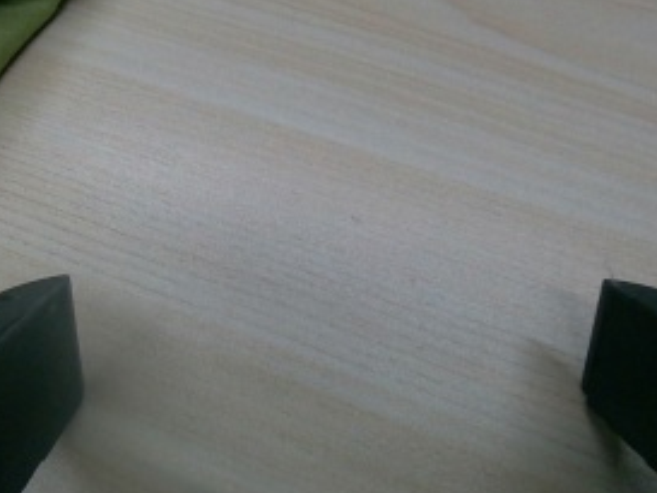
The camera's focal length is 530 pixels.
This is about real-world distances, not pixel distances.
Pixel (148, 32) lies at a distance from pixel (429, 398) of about 0.114 meters.
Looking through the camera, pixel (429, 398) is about 0.096 meters away.
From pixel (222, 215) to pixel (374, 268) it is 0.034 meters.
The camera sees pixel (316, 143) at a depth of 0.122 meters.
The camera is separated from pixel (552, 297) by 0.108 meters.
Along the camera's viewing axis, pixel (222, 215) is 0.111 meters out.
